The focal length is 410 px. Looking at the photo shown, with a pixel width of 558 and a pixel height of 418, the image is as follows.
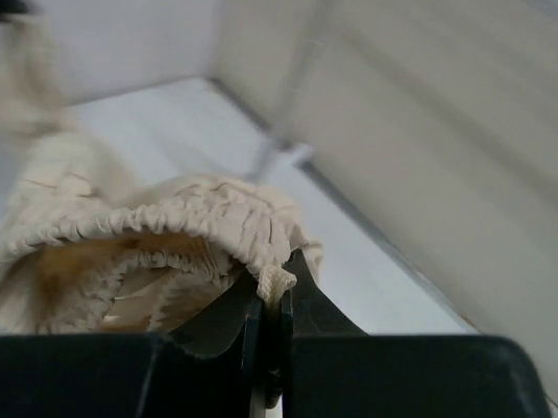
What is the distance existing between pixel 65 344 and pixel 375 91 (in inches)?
30.34

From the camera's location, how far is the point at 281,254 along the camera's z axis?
12.9 cm

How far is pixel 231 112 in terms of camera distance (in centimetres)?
93.8

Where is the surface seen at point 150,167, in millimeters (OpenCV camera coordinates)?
(-237, -77, 773)

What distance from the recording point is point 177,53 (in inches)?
36.79

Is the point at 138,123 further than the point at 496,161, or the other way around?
the point at 138,123

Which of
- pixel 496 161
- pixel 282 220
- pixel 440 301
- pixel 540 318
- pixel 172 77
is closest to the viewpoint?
pixel 282 220

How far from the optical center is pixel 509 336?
74.0 cm

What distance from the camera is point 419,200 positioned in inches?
30.21

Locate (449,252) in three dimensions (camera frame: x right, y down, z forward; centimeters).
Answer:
(32.1, 8.3, 76.4)

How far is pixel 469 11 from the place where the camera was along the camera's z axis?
58.5 cm

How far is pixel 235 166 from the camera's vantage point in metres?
0.835

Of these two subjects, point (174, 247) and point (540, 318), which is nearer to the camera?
point (174, 247)

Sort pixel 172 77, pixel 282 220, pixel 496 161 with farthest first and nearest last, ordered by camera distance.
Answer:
1. pixel 172 77
2. pixel 496 161
3. pixel 282 220

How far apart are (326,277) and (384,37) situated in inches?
16.88

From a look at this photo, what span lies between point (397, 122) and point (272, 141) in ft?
0.758

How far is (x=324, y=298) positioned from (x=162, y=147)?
767 mm

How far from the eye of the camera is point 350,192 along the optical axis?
88.2 cm

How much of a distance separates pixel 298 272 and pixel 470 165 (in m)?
0.642

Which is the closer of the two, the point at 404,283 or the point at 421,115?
the point at 421,115

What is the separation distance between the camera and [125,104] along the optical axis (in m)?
0.858

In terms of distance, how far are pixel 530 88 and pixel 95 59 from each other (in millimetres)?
769

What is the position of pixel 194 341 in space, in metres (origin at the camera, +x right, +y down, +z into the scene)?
(-0.015, 0.023, 0.073)
